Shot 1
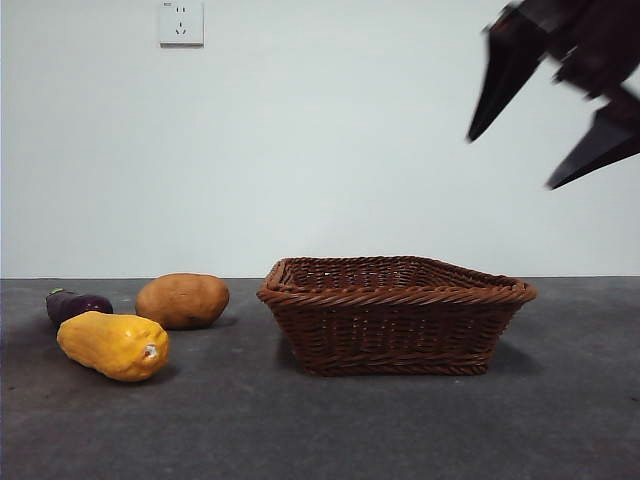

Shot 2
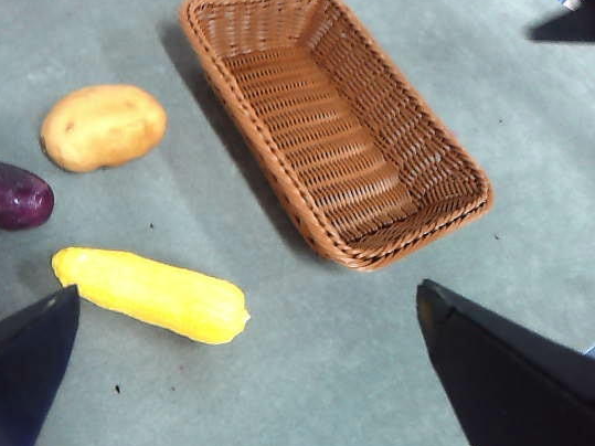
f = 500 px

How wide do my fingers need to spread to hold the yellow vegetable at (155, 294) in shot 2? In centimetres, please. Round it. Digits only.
4
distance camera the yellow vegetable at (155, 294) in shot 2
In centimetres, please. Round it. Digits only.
32
